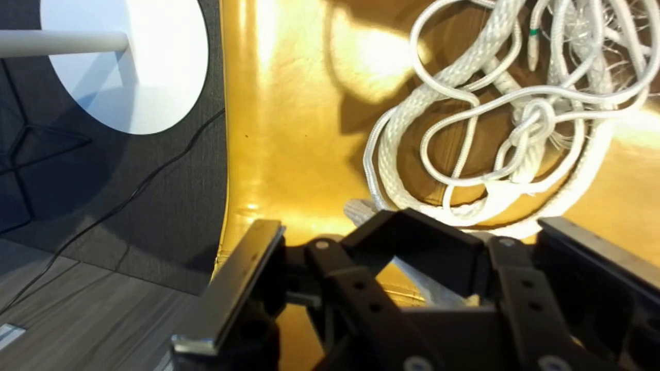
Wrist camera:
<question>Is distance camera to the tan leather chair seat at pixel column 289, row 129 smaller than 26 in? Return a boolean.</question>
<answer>true</answer>
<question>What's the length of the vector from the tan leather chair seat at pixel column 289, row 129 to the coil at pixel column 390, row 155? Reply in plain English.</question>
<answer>Approximately 3.9 in.</answer>
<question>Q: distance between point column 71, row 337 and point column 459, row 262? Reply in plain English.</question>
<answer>60.0 in</answer>
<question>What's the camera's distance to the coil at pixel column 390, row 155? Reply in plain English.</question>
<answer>About 13.8 in from the camera.</answer>
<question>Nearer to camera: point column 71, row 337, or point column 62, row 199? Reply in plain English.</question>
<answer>Point column 71, row 337 is closest.</answer>
